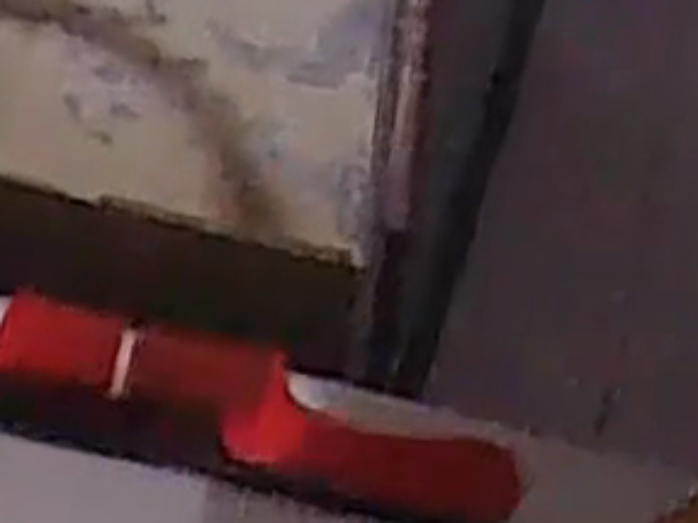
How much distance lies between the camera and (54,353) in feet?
2.182

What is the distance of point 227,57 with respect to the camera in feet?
2.197

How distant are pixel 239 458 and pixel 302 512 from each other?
0.033m

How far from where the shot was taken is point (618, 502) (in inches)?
25.23

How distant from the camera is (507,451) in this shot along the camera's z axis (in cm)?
65.3

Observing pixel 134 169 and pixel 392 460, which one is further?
pixel 134 169

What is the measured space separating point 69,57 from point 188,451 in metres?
0.171

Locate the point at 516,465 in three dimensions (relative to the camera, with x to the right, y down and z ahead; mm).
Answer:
(65, 78, 650)

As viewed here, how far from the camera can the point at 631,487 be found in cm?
64.6

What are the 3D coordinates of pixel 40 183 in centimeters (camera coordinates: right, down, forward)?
(-14.1, -3.6, 76.3)

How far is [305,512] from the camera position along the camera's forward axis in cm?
65.3

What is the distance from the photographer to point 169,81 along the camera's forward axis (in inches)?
27.11

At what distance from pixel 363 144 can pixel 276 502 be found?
0.147 metres

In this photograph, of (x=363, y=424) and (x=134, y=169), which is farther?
(x=134, y=169)

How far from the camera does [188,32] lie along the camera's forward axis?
66.4 centimetres

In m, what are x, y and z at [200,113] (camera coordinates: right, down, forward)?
(-0.062, -0.062, 0.699)

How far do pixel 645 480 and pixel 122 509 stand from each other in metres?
0.202

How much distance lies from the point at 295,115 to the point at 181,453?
143mm

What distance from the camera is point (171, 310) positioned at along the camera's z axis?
2.957ft
